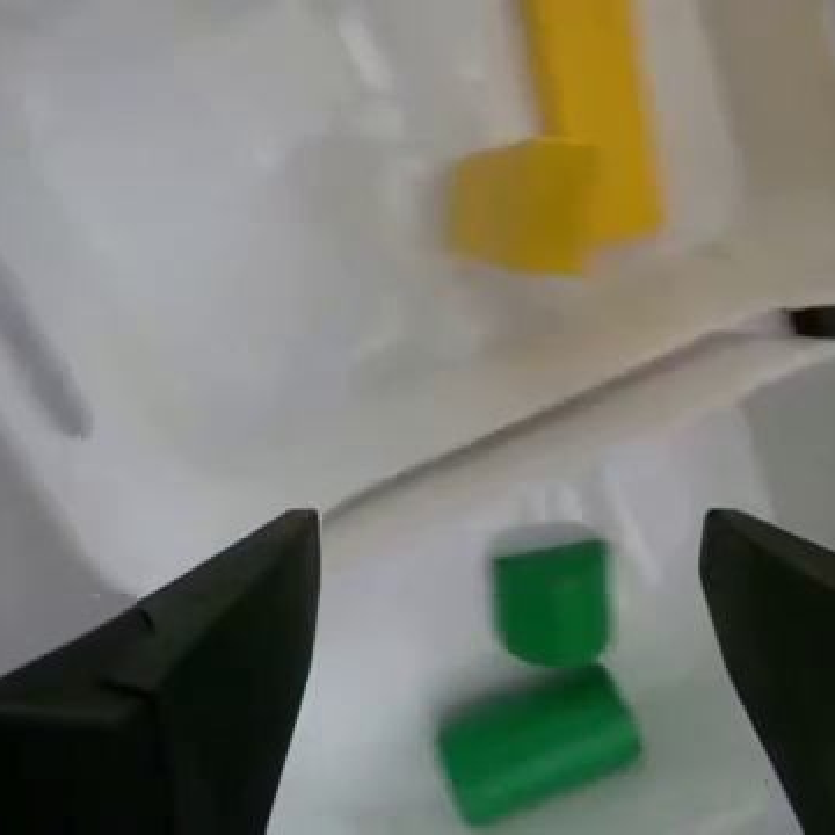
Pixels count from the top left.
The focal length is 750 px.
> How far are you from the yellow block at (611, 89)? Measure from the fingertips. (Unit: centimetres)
14.2
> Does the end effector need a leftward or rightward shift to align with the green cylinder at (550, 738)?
right
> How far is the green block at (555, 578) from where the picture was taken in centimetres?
23.3
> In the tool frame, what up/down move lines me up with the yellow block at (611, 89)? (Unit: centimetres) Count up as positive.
6.7
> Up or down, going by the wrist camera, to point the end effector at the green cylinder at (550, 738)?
down
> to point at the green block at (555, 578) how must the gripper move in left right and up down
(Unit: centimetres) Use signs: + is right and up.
(2.7, -7.3)
